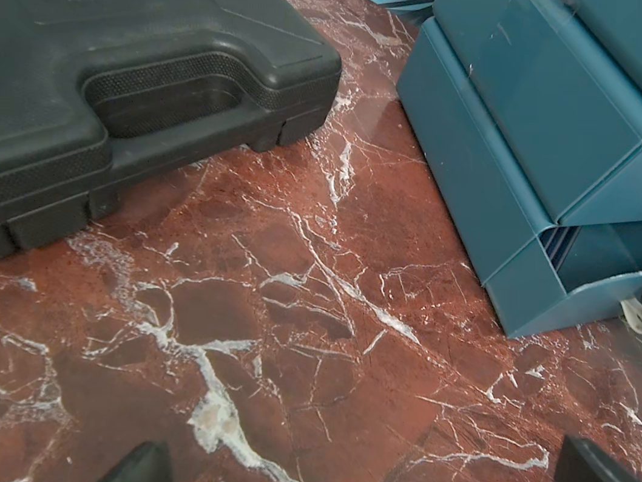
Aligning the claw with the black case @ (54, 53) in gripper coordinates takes 15 cm left and 7 cm up.
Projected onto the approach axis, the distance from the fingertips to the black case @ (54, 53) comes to 15 cm.
